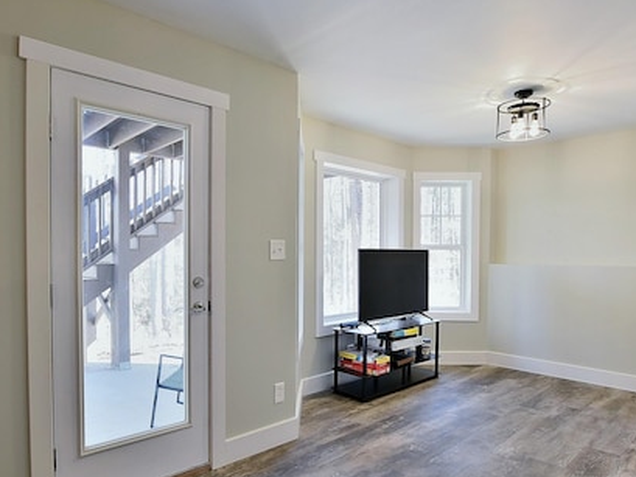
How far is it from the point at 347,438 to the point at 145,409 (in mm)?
1403

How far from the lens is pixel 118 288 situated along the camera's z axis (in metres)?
2.11

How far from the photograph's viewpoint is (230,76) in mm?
2594

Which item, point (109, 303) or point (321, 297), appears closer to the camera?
point (109, 303)

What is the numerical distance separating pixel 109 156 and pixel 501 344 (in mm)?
4452

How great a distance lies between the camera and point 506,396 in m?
3.88

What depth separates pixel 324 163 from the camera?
4072 millimetres

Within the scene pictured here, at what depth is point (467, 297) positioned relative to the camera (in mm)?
5058

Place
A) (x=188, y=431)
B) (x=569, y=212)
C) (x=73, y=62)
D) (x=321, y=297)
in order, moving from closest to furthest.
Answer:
(x=73, y=62) < (x=188, y=431) < (x=321, y=297) < (x=569, y=212)

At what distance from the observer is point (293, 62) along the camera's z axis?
280 centimetres

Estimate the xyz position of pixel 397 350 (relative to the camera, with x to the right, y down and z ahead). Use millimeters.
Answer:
(712, 1038, 4043)

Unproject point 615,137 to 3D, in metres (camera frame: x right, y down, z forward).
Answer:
(2.80, -0.94, 4.48)

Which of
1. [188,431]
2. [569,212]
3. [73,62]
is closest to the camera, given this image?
[73,62]

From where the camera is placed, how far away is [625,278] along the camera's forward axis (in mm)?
4286

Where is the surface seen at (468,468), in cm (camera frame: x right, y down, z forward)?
(87, 134, 255)

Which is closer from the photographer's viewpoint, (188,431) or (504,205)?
(188,431)

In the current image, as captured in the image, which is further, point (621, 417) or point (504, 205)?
point (504, 205)

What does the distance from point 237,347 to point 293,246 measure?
77 cm

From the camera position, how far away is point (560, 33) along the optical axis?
2.49m

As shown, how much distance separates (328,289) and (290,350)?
1463 millimetres

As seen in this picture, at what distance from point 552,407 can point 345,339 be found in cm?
178

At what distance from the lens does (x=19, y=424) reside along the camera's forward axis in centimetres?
175

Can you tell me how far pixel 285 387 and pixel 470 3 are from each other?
93.2 inches
